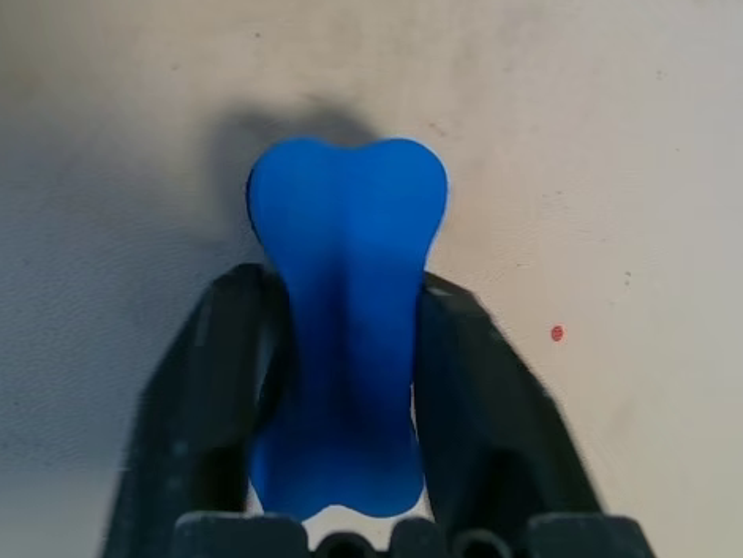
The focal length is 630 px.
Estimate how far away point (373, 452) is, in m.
0.113
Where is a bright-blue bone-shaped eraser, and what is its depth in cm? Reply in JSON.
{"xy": [343, 261], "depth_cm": 10.9}
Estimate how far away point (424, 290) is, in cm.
11.2
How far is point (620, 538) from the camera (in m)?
0.065
